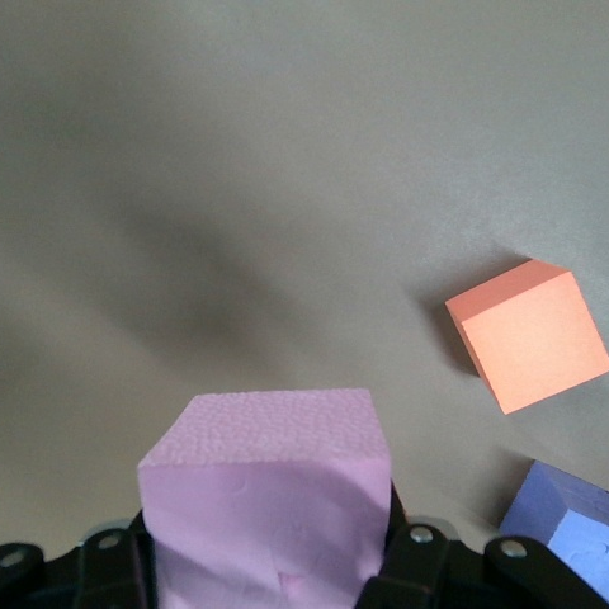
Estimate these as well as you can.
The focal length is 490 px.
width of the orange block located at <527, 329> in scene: 0.063 metres
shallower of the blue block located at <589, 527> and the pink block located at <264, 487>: the pink block
